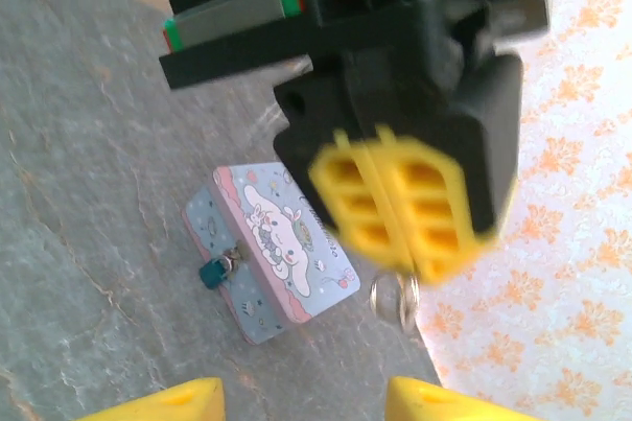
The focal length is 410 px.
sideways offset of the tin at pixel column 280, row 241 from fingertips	Left: 2.5cm.
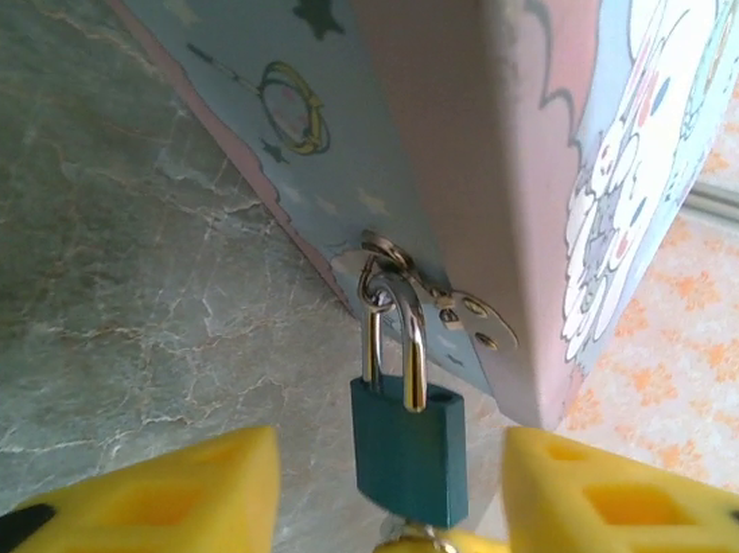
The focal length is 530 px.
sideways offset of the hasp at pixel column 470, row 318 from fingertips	Right: 1.5cm.
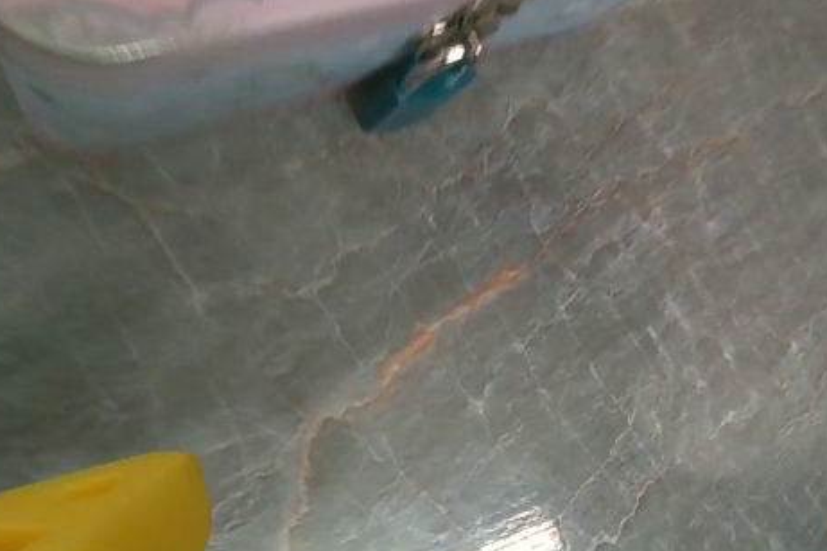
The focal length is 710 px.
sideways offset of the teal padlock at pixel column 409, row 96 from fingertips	Left: 2.7cm.
